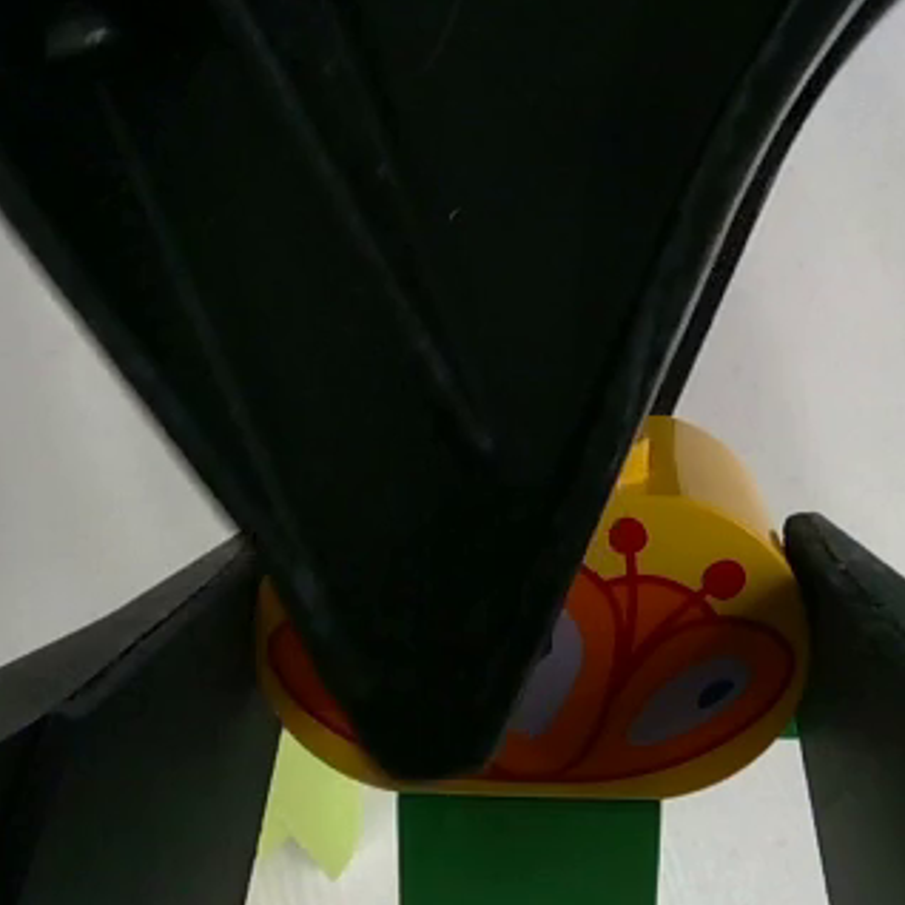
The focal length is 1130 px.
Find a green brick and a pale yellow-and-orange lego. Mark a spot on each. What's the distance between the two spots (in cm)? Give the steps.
Green brick: pixel (482, 860), depth ≈ 13.7 cm
Pale yellow-and-orange lego: pixel (667, 678), depth ≈ 12.6 cm
Offset in the image plane ≈ 3.3 cm
Depth offset = 13.7 − 12.6 = 1.1 cm
Straight-line distance = √(offset in the image plane² + depth offset²) = √(3.3² + 1.1²) = 3.5 cm
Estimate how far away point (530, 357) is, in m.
0.095
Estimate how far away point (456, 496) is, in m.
0.100
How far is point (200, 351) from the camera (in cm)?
9.6
